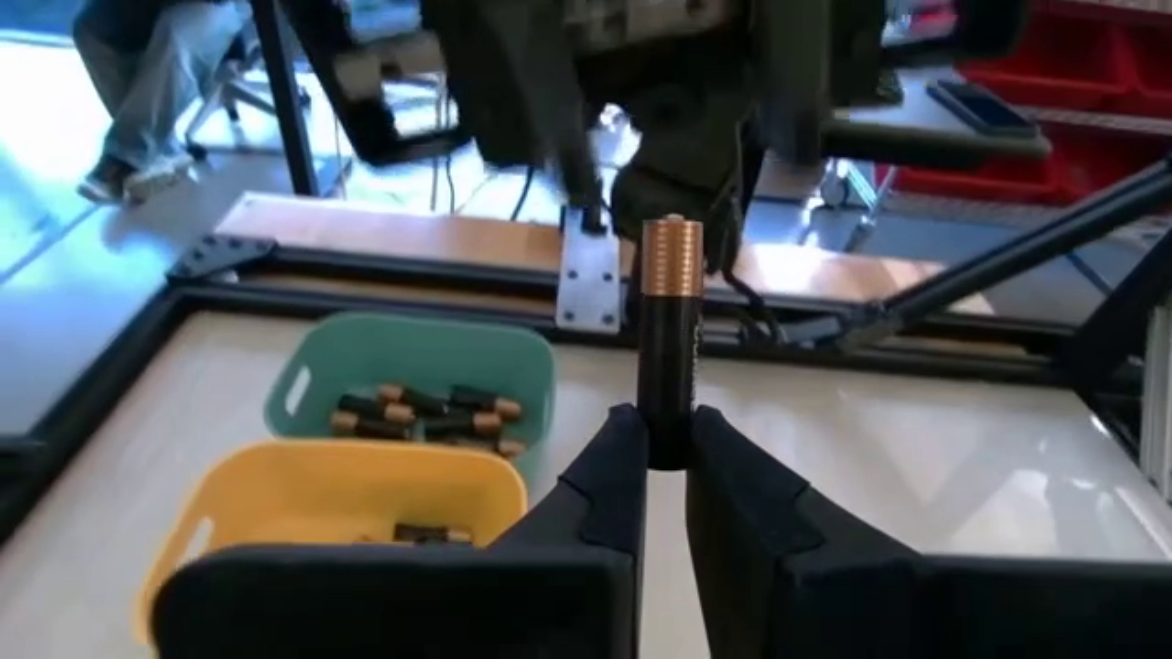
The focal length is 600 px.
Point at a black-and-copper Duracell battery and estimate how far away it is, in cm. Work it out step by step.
Location: (672, 237)
Edge pixels: (664, 469), (674, 217)
Size in pixels = sqrt((674 - 664)^2 + (469 - 217)^2) = 252 px
Physical size: about 4.2 cm
Distance from the camera = focal length * physical size / size in pixels = 600 * 4.2 / 252 = 10.0 cm
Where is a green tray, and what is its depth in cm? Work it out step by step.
Location: (363, 350)
Edge pixels: (281, 373), (553, 385)
Size in pixels = sqrt((553 - 281)^2 + (385 - 373)^2) = 272 px
Physical size: about 16.0 cm
Distance from the camera = focal length * physical size / size in pixels = 600 * 16.0 / 272 = 35.3 cm
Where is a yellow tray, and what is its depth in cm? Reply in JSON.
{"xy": [312, 491], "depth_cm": 32.1}
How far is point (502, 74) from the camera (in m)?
0.141
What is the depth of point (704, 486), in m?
0.081
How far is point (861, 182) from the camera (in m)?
2.174
